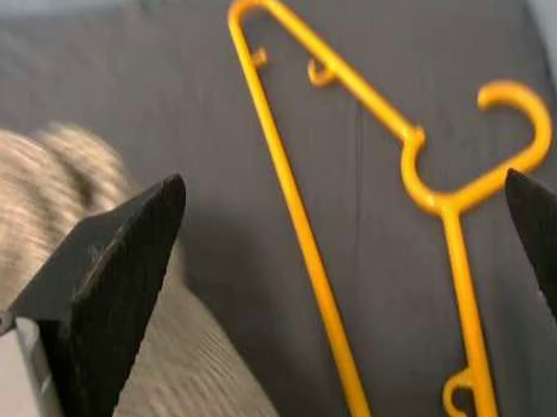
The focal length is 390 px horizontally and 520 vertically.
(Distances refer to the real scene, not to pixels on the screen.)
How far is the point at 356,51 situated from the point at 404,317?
0.198 meters

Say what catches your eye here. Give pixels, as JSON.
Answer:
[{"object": "yellow hanger", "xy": [292, 188]}]

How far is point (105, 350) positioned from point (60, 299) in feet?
0.042

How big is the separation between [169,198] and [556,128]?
30.8 cm

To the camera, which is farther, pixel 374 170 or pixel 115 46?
pixel 115 46

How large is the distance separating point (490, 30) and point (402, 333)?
241 mm

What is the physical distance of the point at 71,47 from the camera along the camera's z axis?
1.538 ft

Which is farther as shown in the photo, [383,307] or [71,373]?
[383,307]

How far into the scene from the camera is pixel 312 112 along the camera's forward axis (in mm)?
343

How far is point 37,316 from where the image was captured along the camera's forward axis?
75 mm

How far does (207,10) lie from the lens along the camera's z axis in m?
0.443

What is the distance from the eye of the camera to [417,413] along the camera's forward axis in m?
0.235

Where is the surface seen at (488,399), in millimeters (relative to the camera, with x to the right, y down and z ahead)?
(125, 85, 224)

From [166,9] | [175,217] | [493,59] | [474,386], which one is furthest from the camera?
[166,9]

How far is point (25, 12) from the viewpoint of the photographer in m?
0.521

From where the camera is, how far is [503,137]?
0.296 metres

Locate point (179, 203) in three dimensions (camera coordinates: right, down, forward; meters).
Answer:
(-0.030, -0.001, 0.123)

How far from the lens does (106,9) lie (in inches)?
19.51
